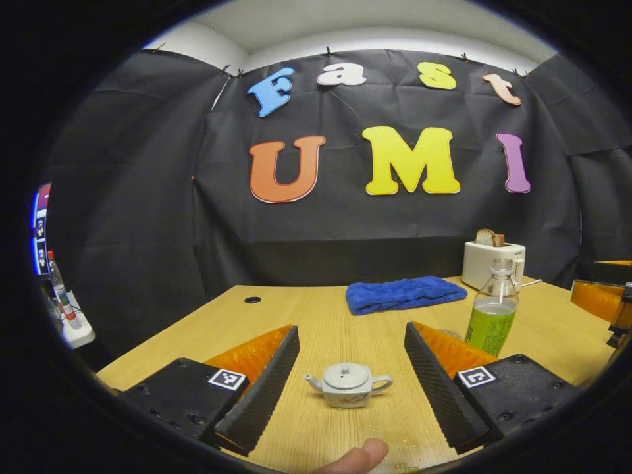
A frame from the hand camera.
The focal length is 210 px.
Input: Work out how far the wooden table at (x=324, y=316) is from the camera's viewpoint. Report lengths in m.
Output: 0.473 m
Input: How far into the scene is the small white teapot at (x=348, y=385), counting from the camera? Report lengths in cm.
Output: 16.5 cm
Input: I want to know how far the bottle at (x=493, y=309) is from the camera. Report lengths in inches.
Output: 5.7 in
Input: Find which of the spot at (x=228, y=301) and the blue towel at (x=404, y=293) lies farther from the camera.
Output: The spot at (x=228, y=301)
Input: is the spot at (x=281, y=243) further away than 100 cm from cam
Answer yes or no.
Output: No
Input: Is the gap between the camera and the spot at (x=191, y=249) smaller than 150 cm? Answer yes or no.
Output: Yes
